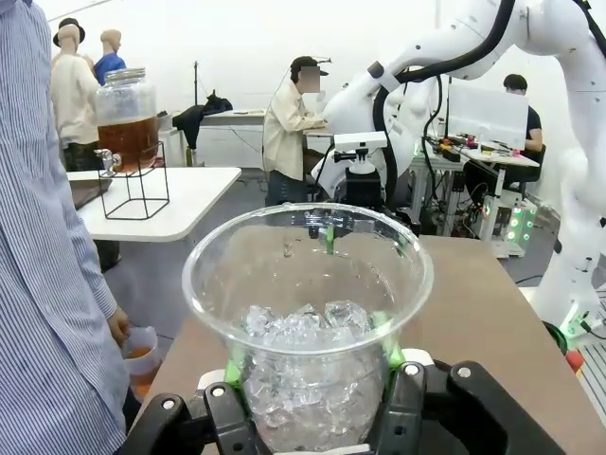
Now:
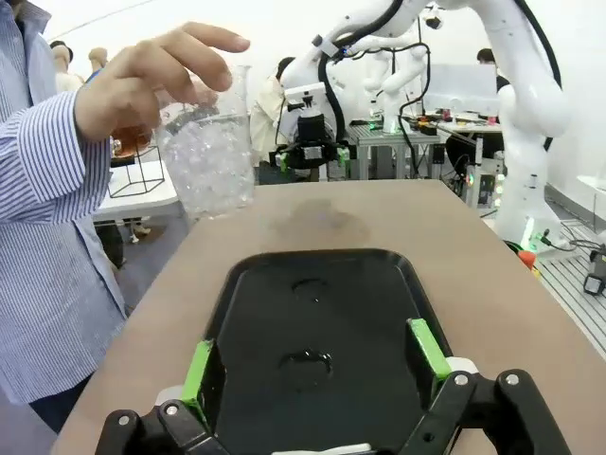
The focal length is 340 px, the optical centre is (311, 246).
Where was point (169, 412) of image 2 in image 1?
on the gripper
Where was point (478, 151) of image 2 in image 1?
[499, 182]
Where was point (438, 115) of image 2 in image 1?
[460, 138]
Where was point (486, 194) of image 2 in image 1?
[500, 226]
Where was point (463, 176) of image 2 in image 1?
[480, 206]
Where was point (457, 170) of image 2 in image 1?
[474, 198]
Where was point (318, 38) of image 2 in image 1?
[378, 68]
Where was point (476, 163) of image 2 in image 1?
[496, 195]
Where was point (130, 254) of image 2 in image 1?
[126, 252]
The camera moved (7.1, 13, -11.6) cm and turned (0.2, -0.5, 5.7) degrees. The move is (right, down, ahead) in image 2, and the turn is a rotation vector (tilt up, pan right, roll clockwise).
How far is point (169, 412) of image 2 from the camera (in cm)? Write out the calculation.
Match in image 1: it moves with the camera, so can't triangulate
Depth by eye ≈ 9.1 cm
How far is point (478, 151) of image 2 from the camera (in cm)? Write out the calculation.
Match in image 1: (499, 182)
Lens distortion: too large to triangulate
Depth by eye ≈ 235.7 cm
